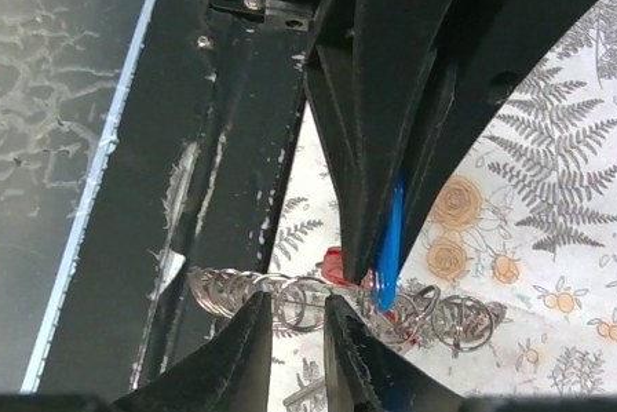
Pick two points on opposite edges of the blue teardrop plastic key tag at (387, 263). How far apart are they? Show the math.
Physical size ≈ 4.0 cm
Edges: (380, 309), (402, 181)
Size in pixels = sqrt((402 - 380)^2 + (309 - 181)^2) = 130 px
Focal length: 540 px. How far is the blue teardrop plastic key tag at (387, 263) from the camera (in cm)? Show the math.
Distance = focal length * physical size / size in pixels = 540 * 4.0 / 130 = 16.6 cm
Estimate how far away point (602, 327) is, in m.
0.35
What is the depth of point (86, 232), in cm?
36.0
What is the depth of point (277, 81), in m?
0.39
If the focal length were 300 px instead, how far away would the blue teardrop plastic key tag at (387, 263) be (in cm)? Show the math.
Distance = focal length * physical size / size in pixels = 300 * 4.0 / 130 = 9.2 cm
